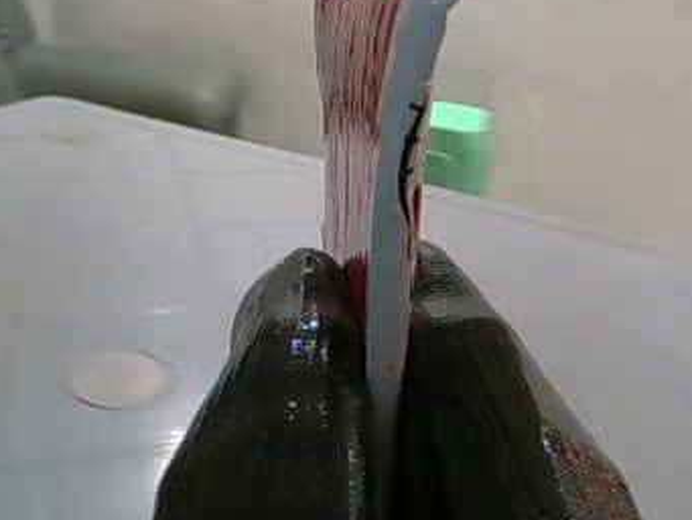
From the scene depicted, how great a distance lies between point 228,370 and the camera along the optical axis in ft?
0.232

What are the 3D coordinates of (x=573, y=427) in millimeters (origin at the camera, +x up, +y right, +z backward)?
(-13, 17, -66)

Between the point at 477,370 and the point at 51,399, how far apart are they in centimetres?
31.7

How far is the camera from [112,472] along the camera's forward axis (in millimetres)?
308

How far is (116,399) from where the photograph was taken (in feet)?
1.163

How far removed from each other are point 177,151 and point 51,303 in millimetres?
383

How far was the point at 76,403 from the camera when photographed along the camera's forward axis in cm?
34.7

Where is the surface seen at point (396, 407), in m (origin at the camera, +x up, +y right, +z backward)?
(-0.012, 0.004, -0.070)

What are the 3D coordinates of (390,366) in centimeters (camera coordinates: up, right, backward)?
(-0.9, 0.4, -7.0)

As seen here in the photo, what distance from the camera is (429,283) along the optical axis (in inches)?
3.00

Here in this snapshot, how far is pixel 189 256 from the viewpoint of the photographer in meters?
0.510

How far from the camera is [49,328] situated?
1.323 feet

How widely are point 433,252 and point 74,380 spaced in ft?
1.031

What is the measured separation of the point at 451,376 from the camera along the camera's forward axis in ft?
0.216

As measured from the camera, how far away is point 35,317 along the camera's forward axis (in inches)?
16.14
